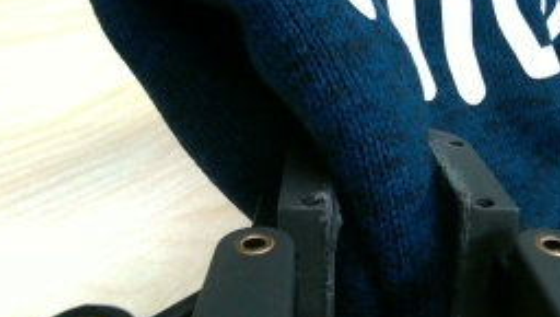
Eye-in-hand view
Q1. Tell which is farther away: the surface at (97, 81) or the blue knit cloth at (397, 127).
a. the surface at (97, 81)
b. the blue knit cloth at (397, 127)
A1. a

Q2. I want to know how far the surface at (491, 204) is from the camera.
a. 4.5 cm
b. 7.4 cm
c. 2.7 cm
A2. b

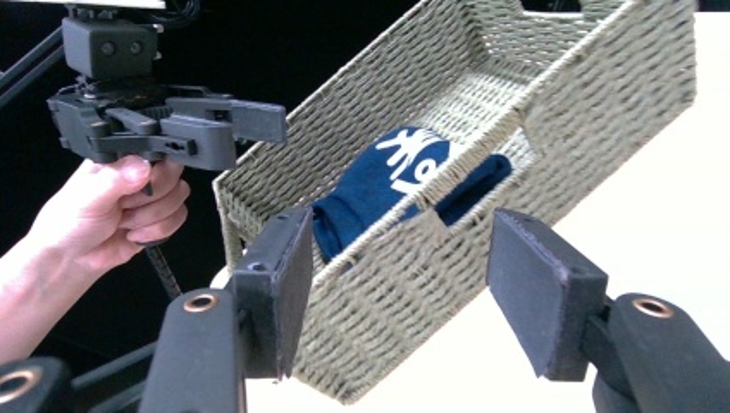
Q3. Tell which is farther away: the basket at (560, 110) or the surface at (247, 228).
a. the basket at (560, 110)
b. the surface at (247, 228)
A3. b

Q4. I want to know how far the surface at (362, 303) is from the camera.
a. 25.1 cm
b. 12.6 cm
A4. a

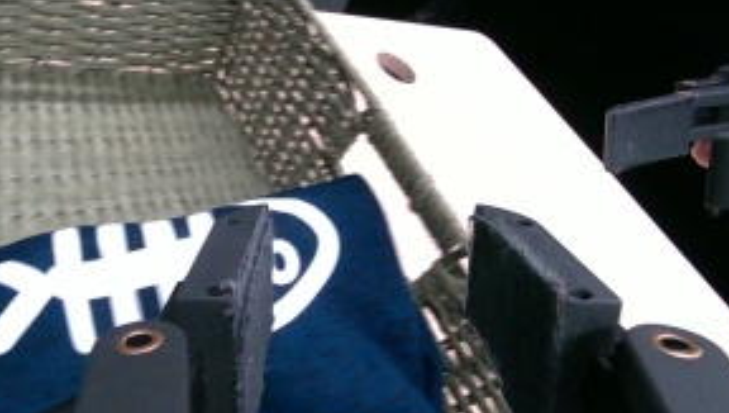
Q5. Tell which is farther away: the surface at (64, 193) or the surface at (8, 366).
a. the surface at (8, 366)
b. the surface at (64, 193)
A5. b

Q6. I want to know how far the surface at (618, 135) is from the camera.
a. 35.3 cm
b. 22.3 cm
A6. b

